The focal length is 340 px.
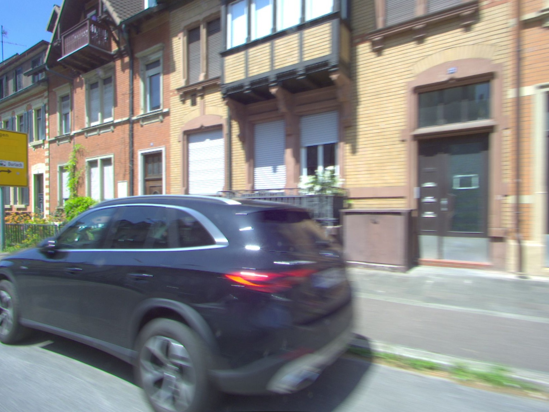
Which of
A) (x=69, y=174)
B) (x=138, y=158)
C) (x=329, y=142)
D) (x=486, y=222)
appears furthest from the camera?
(x=69, y=174)

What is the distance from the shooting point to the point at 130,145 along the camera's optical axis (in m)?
13.1

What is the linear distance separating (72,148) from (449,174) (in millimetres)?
15901

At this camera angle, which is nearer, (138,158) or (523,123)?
(523,123)

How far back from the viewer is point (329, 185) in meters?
7.76

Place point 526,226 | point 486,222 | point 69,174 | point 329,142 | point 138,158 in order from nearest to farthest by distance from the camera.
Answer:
point 526,226, point 486,222, point 329,142, point 138,158, point 69,174

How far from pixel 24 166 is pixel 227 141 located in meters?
8.63

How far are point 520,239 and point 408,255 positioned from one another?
195 cm

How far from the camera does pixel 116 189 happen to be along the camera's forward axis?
13.6m

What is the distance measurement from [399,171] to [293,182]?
8.94 feet

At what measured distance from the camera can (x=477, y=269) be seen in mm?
6796

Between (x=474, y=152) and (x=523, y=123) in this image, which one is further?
(x=474, y=152)

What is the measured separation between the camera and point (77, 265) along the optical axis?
123 inches

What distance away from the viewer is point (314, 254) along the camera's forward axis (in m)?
2.61

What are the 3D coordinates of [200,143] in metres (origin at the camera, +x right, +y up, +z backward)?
(-2.51, 2.04, -11.42)

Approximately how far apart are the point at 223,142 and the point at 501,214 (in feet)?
25.1

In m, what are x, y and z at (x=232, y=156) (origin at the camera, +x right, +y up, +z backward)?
(-1.32, 1.47, -10.40)

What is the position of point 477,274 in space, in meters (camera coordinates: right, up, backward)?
(3.93, -1.29, -6.59)

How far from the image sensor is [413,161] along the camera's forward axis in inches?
297

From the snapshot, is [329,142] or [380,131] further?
[329,142]

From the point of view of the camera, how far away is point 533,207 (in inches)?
251

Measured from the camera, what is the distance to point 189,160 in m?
11.6

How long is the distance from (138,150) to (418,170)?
33.3ft
